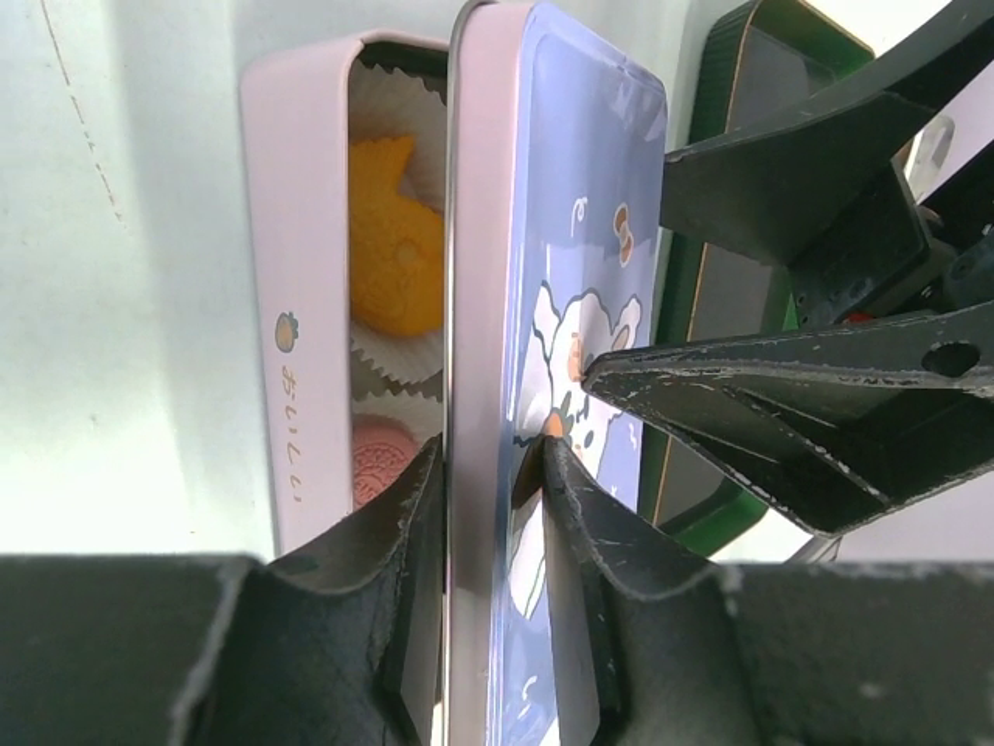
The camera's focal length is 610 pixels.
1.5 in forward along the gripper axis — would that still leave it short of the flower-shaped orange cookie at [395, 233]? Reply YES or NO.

YES.

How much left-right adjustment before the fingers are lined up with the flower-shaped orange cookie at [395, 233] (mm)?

I'd say 27 mm to the left.

